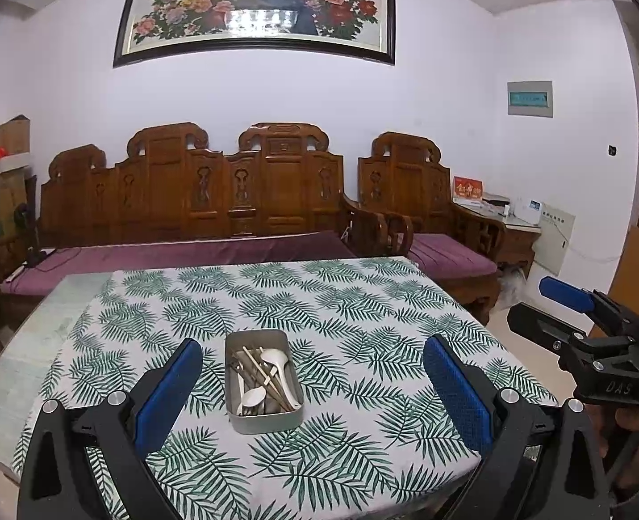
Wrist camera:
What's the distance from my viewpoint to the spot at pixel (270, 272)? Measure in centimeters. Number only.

88.6

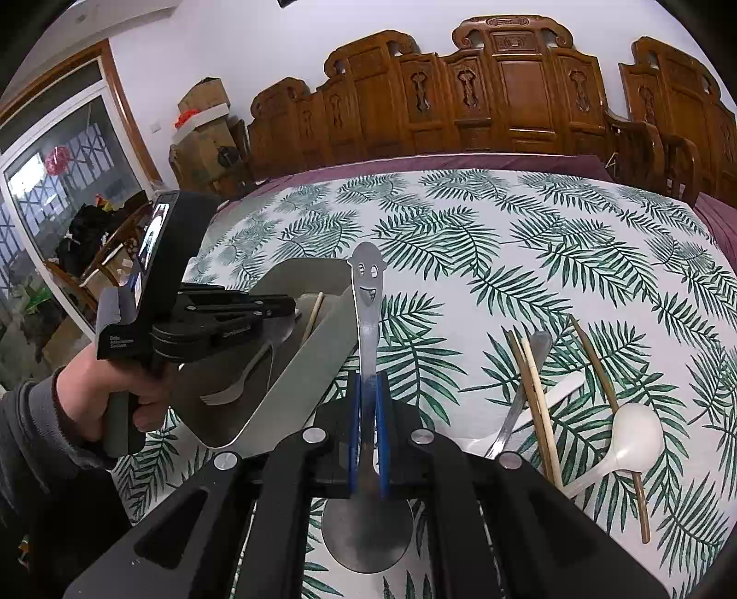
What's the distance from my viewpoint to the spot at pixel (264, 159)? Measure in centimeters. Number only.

168.7

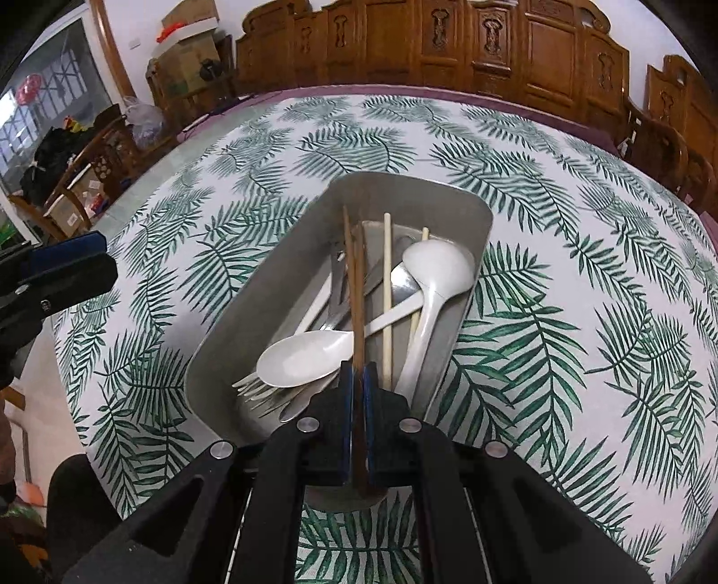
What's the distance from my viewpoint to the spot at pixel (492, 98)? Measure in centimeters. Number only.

76.8

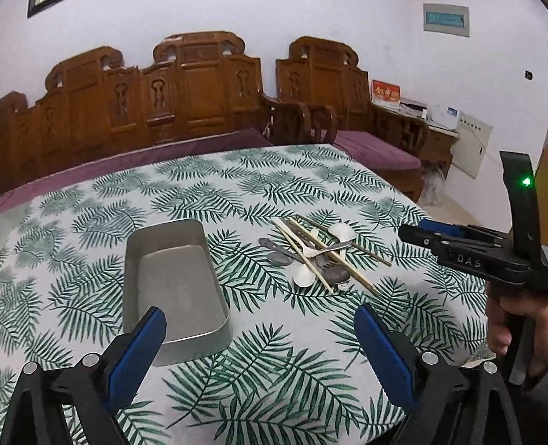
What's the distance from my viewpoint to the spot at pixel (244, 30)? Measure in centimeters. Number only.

113.7

